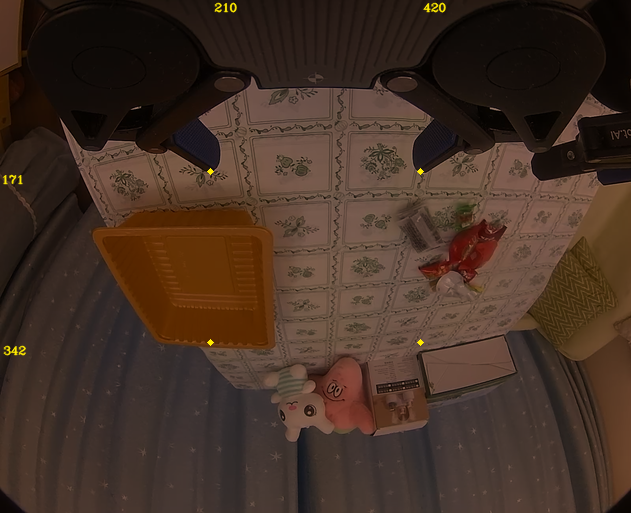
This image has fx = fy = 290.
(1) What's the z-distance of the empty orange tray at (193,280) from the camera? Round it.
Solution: 45 centimeters
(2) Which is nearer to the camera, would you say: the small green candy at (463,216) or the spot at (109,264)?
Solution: the spot at (109,264)
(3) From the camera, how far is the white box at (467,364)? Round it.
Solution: 66 centimeters
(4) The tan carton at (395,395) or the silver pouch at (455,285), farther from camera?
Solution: the tan carton
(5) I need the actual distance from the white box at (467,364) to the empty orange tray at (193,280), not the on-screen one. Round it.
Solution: 69 centimeters
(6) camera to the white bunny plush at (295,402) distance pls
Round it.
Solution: 62 centimeters
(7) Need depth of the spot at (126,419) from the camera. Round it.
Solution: 65 centimeters
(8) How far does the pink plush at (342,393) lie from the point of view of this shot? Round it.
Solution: 66 centimeters
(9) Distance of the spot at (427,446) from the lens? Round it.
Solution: 83 centimeters
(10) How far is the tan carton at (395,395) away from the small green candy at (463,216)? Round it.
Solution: 50 centimeters
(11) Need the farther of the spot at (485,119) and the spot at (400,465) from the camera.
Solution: the spot at (400,465)
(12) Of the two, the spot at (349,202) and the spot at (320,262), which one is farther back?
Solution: the spot at (320,262)
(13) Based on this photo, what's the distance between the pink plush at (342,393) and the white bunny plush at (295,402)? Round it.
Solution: 12 centimeters
